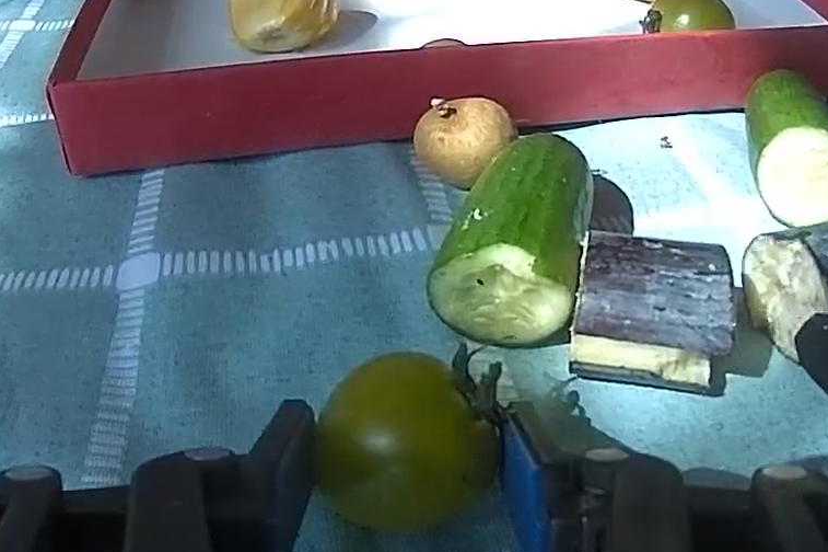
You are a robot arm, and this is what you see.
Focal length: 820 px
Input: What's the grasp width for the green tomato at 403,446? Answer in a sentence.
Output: I'd put it at 3.0cm.
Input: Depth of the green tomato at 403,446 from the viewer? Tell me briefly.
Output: Maybe 13.3cm.
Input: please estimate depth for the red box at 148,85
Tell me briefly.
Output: Close to 23.9cm.
